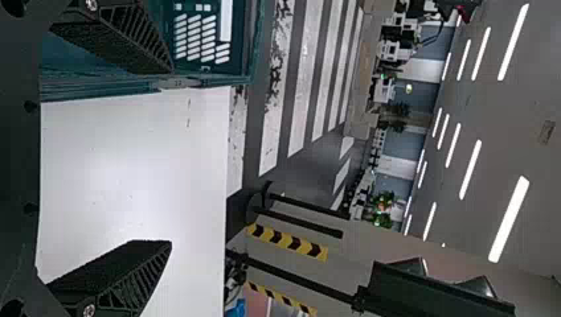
(1) More than 1 metre between the camera and the point at column 306, row 254? Yes or no?
Solution: Yes
(2) Quick check: how far is the point at column 306, row 254 from the point at column 237, row 103? Reply in plain English.
Solution: 1.47 metres or so.
(3) Along the optical axis, what's the offset from the point at column 457, row 238 to the point at column 363, row 77? Reply in plain English.
Solution: Roughly 1.30 metres.
